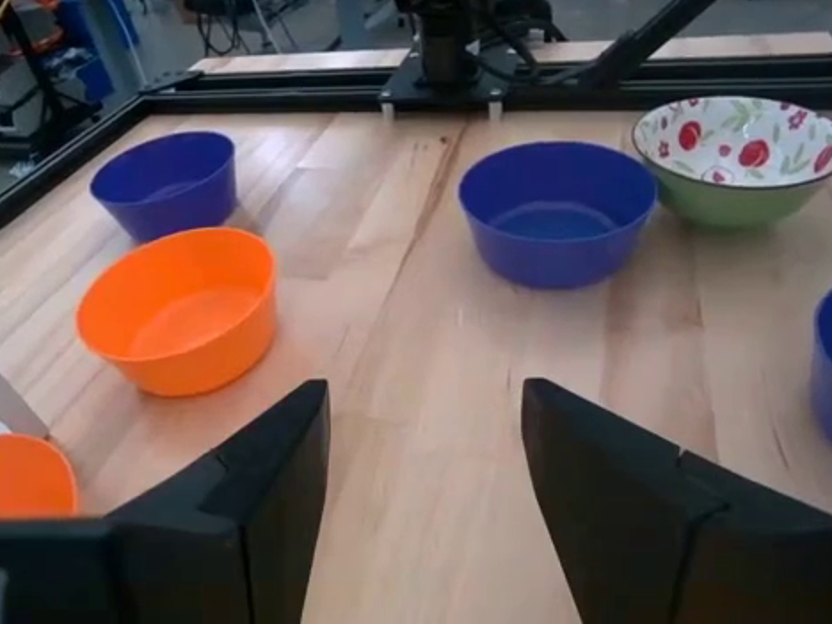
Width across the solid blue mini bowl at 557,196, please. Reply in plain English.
Best guess: 11.4 cm.

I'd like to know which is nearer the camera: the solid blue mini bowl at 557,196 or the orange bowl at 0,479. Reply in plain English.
Pretty sure it's the orange bowl.

